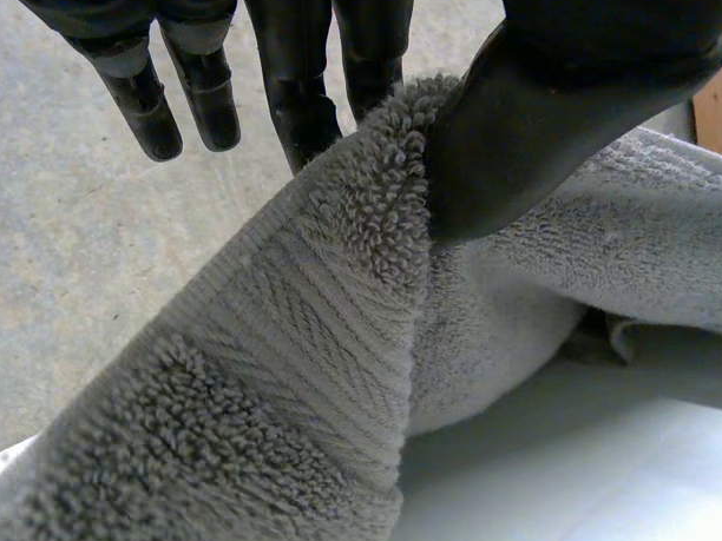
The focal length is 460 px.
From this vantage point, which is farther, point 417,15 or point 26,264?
point 417,15

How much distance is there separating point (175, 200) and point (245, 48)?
243mm

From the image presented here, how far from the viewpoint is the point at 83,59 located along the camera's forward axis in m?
0.569

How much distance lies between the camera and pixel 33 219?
555mm

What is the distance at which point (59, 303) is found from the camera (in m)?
0.573

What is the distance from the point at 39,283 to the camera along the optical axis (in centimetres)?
56.2

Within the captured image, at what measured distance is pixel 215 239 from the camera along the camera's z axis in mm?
663

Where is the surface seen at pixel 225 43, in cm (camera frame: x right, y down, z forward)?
(-19.0, -32.0, 65.1)

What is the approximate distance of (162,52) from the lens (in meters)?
0.610

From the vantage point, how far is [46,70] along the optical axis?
551 millimetres

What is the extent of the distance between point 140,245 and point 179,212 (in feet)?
0.223

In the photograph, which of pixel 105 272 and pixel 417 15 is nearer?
pixel 105 272

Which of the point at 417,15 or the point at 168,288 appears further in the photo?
the point at 417,15

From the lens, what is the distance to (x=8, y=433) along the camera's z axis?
1.819 feet

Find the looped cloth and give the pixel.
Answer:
[309,381]

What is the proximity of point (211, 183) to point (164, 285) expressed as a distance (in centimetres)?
15.8

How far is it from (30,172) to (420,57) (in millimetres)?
622

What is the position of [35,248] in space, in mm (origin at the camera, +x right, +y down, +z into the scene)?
(-397, -27, 558)
